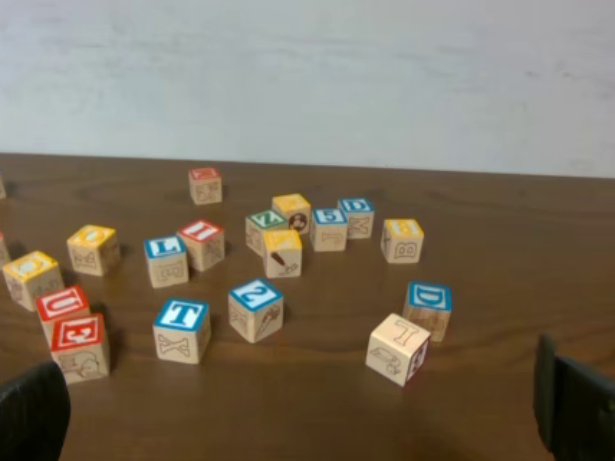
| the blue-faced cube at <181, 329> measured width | 3.8 cm. |
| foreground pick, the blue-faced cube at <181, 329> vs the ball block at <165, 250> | The blue-faced cube. |
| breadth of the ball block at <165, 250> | 2.9 cm. |
